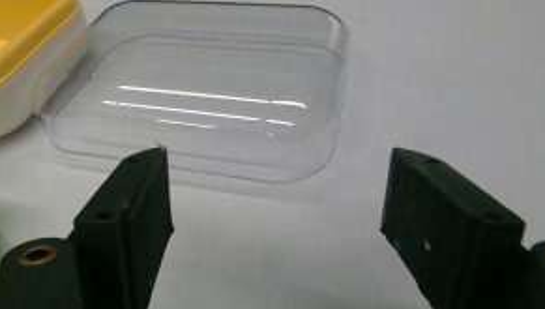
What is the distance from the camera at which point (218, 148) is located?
16.8 centimetres

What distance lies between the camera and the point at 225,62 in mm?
210

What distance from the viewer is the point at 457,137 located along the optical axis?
0.552 feet

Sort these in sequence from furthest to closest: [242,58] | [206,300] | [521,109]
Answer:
[242,58] → [521,109] → [206,300]

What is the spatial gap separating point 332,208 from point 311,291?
32mm

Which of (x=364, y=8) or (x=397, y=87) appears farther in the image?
(x=364, y=8)

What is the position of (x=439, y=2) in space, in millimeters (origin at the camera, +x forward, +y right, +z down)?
(243, 95, -87)

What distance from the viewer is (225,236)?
139 mm

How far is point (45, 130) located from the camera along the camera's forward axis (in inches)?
7.12

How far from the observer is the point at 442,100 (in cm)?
18.4

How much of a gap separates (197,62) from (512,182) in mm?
150

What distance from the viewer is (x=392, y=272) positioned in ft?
0.42

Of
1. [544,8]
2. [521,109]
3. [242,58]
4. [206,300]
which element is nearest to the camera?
[206,300]

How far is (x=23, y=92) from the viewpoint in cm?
16.9

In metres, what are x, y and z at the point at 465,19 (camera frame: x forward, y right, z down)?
(0.230, 0.104, -0.073)

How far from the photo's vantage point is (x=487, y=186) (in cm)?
15.2

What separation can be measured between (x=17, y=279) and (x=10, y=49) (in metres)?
0.14

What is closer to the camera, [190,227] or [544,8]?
[190,227]

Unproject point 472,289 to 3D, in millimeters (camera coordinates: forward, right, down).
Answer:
(73, 35, 24)

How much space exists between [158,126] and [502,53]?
0.17 metres

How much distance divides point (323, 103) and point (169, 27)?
11.2cm

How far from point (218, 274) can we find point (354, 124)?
0.283ft
